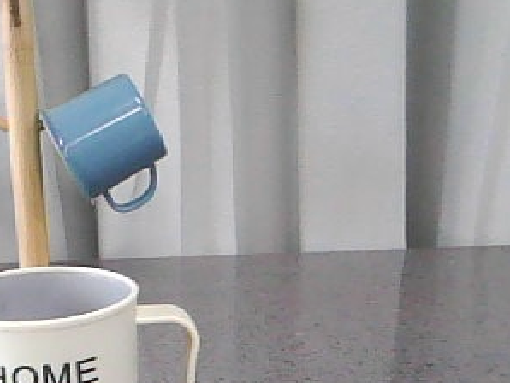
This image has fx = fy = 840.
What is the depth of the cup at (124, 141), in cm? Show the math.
Real size ≈ 6.9 cm
Opposite edges: (68, 170), (156, 126)
Apparent size = sqrt((156 - 68)^2 + (170 - 126)^2) = 98 px
Distance = focal length * real size / apparent size = 840 * 6.9 / 98 = 59.1 cm
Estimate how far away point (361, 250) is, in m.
0.770
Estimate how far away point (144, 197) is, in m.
0.627
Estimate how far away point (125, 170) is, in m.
0.591
